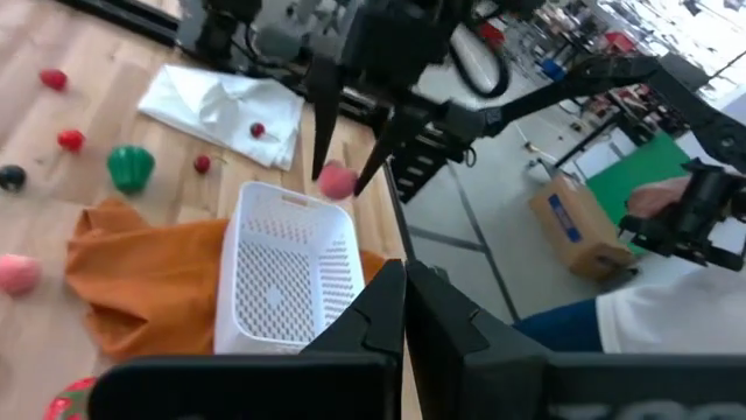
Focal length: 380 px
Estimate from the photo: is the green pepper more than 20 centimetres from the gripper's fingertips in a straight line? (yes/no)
yes
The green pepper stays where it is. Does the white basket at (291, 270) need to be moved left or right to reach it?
left
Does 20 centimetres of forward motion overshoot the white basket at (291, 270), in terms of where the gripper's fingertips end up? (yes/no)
no
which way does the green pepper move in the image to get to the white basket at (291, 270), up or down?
down
